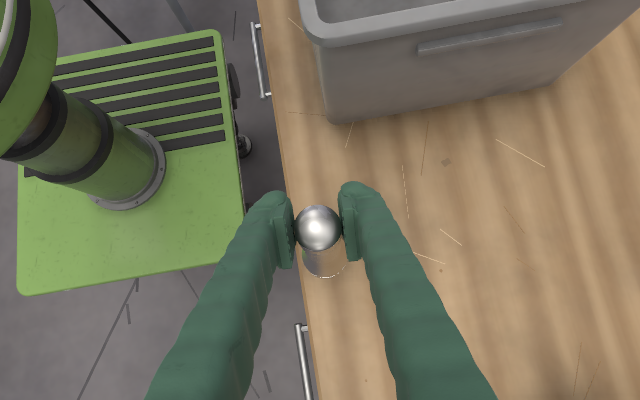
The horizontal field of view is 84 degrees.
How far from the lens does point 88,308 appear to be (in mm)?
1278

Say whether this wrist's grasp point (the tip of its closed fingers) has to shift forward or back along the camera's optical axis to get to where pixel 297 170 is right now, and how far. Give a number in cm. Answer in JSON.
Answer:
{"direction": "forward", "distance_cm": 18.9}

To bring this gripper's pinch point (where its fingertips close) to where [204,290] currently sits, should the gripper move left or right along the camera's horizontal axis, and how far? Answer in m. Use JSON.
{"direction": "left", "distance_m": 0.040}

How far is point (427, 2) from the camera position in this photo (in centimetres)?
45.6

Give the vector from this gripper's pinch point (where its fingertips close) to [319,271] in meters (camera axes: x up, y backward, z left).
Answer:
(-0.053, -0.092, -0.002)

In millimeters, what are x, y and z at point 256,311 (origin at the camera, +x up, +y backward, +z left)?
(-43, -138, 25)

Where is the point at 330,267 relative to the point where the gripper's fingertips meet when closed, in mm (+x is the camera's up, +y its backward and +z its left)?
(-48, -86, -11)

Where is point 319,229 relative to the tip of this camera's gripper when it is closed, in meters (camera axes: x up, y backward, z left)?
(-0.006, 0.015, -0.002)

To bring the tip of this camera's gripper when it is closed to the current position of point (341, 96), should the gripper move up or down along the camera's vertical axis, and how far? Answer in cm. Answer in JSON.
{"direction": "up", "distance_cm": 11.7}

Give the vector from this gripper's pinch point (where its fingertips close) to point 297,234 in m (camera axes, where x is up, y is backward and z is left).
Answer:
(-0.009, 0.014, 0.012)

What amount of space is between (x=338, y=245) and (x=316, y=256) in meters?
0.02

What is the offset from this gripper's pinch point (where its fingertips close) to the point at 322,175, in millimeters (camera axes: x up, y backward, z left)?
(41, -186, -5)

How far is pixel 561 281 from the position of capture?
380mm

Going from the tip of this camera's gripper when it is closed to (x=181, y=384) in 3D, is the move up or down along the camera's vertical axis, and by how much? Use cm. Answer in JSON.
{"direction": "down", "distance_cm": 3.3}

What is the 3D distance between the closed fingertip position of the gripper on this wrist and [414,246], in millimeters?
199

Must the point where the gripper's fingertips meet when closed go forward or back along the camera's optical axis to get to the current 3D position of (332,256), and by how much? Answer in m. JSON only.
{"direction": "forward", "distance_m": 0.029}

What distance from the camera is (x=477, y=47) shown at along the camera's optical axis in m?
0.32

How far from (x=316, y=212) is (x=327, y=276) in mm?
130

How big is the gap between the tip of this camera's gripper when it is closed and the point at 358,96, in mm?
183
